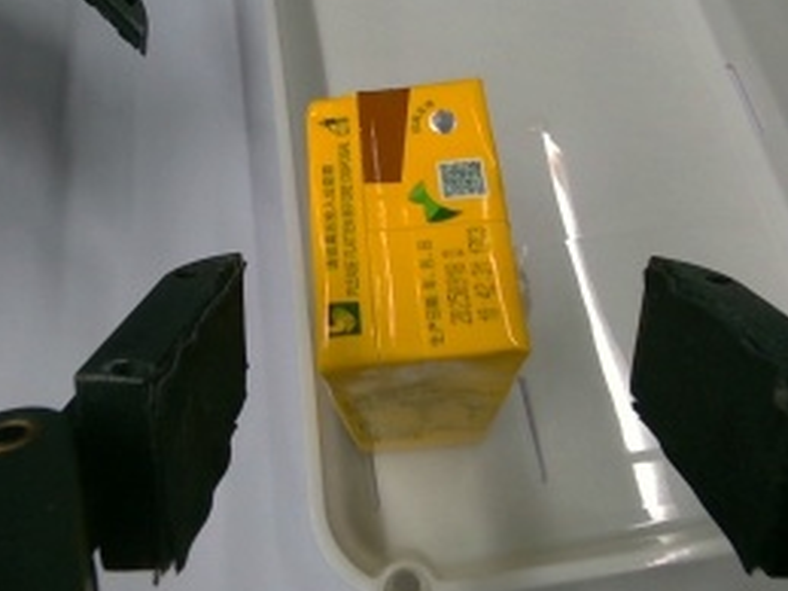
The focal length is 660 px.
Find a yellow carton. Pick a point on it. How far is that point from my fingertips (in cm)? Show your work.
Where the fingertips would meet: pixel (428, 288), depth ≈ 11.2 cm
Yellow carton: pixel (418, 318), depth ≈ 12.8 cm
Forward = object depth − fingertip depth = 12.8 − 11.2 = 1.6 cm
Right of the fingertips ≈ -0.1 cm
Down from the fingertips ≈ 0.7 cm
Straight-line distance = √(forward² + right² + down²) = √(1.6² + (-0.1)² + 0.7²) = 1.7 cm
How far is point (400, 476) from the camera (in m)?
0.217
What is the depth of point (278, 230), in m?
0.259
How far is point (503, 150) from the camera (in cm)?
26.9
